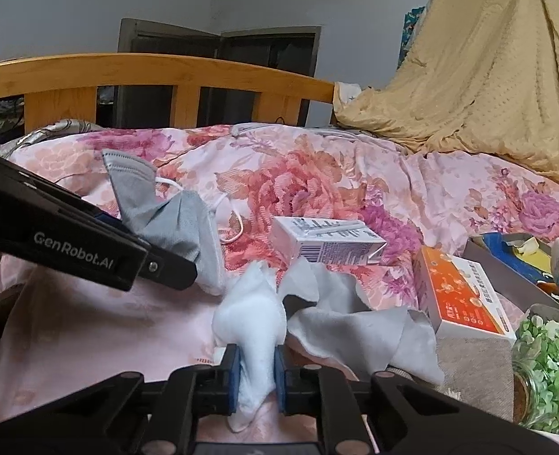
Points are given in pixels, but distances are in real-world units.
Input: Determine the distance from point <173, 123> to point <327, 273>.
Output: Point <173, 123> and point <327, 273> sit about 45.3 centimeters from each other.
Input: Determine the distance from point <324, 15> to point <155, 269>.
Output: Point <324, 15> and point <155, 269> sit about 181.0 centimeters from each other.
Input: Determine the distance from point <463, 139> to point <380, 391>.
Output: Point <463, 139> and point <380, 391> sit about 83.7 centimeters from each other.
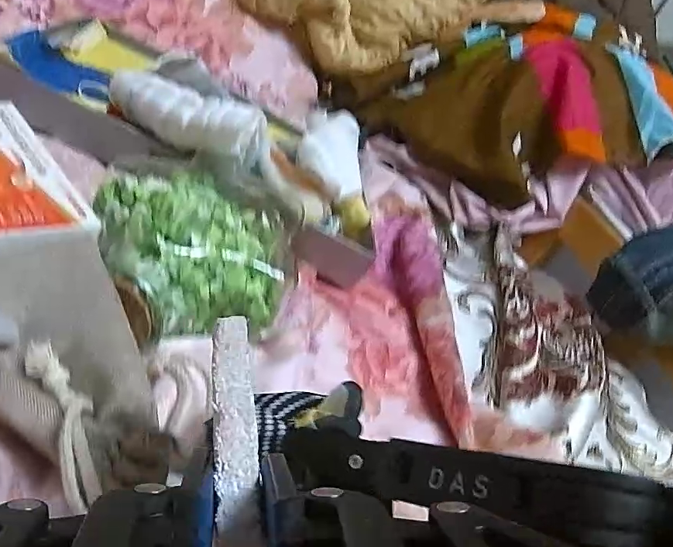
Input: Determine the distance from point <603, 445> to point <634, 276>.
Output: Point <603, 445> and point <634, 276> sit about 17.8 centimeters from each other.
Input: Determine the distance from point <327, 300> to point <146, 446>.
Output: Point <327, 300> and point <146, 446> sit about 25.4 centimeters from each other.
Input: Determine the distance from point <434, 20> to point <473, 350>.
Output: Point <434, 20> and point <473, 350> sit about 55.0 centimeters from each other.
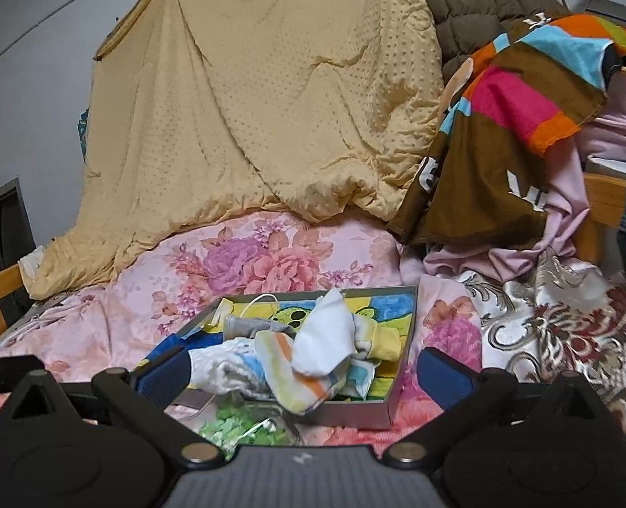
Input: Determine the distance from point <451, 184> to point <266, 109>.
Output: Point <451, 184> and point <266, 109> sit about 62.2 centimeters from each other.
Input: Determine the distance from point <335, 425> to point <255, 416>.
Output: Point <335, 425> and point <255, 416> sit about 7.8 centimeters from each other.
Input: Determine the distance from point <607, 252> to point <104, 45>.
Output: Point <607, 252> and point <104, 45> sit about 162.6 centimeters from each other.
